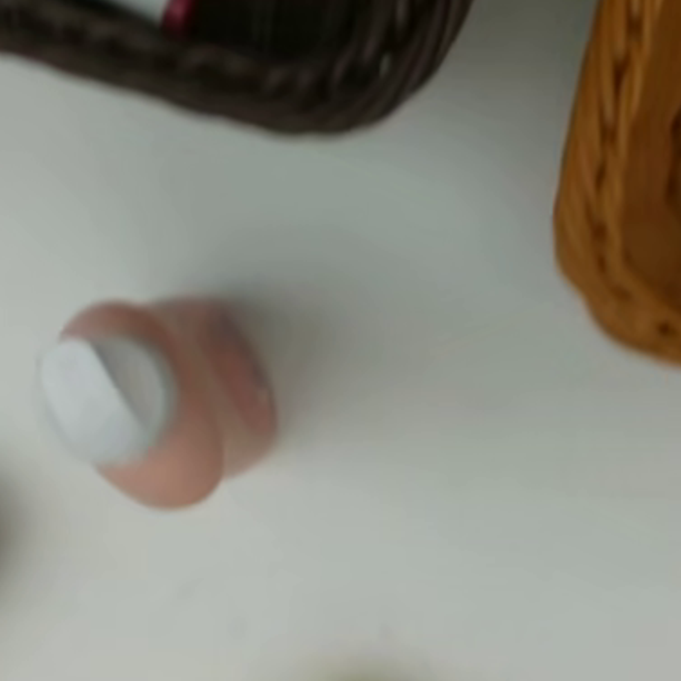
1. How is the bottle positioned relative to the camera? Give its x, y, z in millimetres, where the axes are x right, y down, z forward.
(-27, 15, 252)
